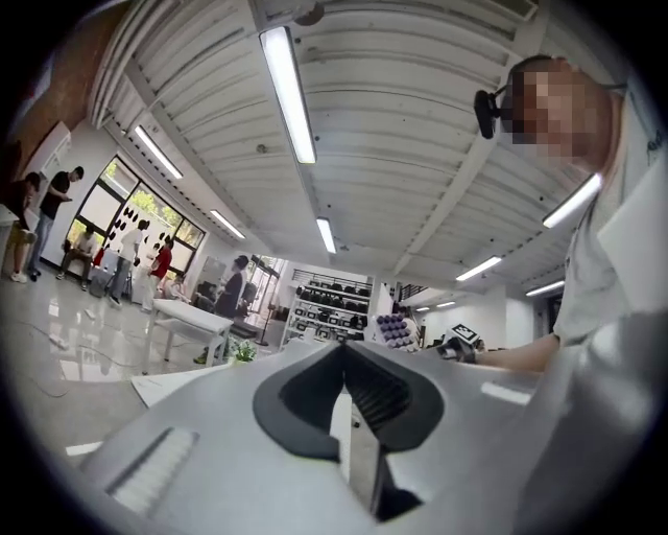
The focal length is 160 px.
camera proximity the point at (222, 210) vs the point at (216, 222)	point at (222, 210)
camera proximity the point at (473, 236) vs the point at (361, 320)	point at (473, 236)
camera proximity the point at (404, 195) vs the point at (208, 285)	point at (404, 195)
